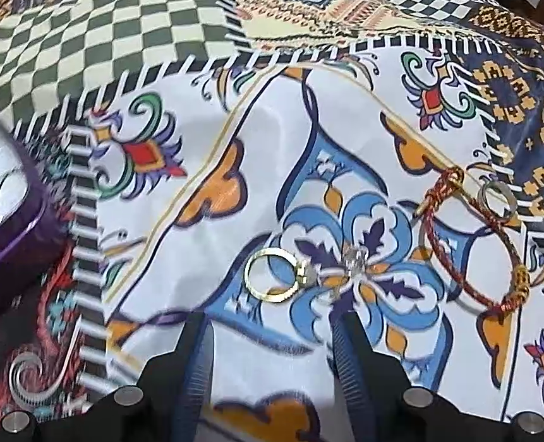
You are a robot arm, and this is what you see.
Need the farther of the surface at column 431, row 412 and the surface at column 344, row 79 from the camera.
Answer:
The surface at column 344, row 79 is more distant.
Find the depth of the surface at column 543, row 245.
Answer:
Approximately 155 millimeters.
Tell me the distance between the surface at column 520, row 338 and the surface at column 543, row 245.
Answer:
About 54 millimeters, straight-line.
